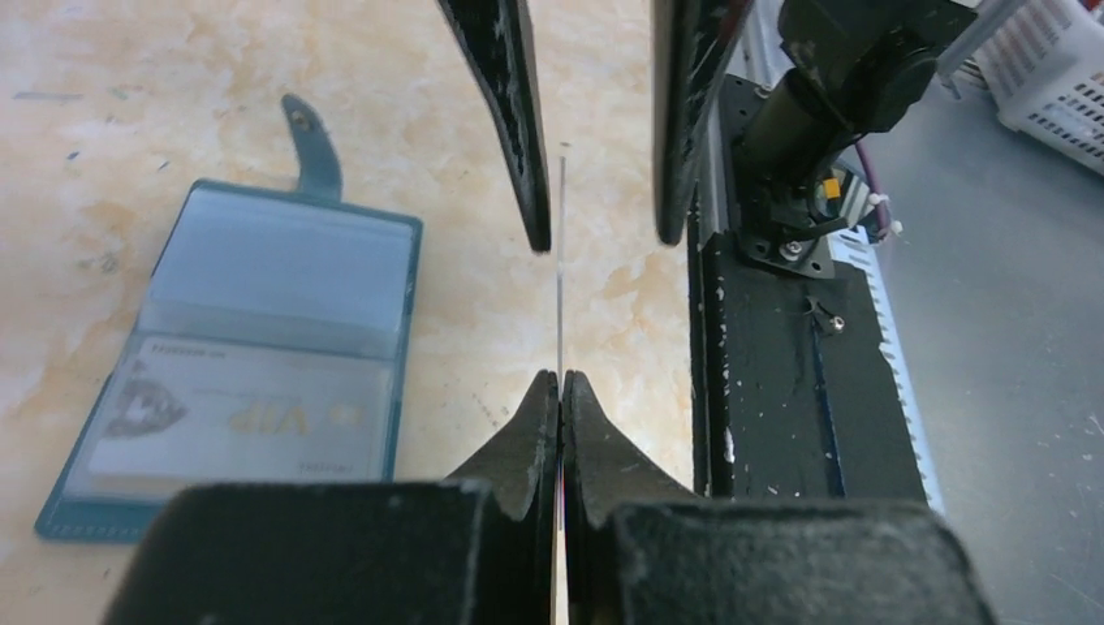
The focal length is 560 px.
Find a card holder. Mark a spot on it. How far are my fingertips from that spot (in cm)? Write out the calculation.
Where the fingertips would meet: pixel (561, 386), depth: about 14.9 cm
Card holder: pixel (250, 393), depth: about 21.0 cm
Forward = object depth - fingertip depth = 21.0 - 14.9 = 6.1 cm
Right of the fingertips: about -11.7 cm
Down from the fingertips: about 1.1 cm
Distance = sqrt(forward^2 + right^2 + down^2) = sqrt(6.1^2 + (-11.7)^2 + 1.1^2) = 13.2 cm
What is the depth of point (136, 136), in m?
0.26
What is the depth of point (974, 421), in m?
0.34
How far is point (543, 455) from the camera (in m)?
0.09
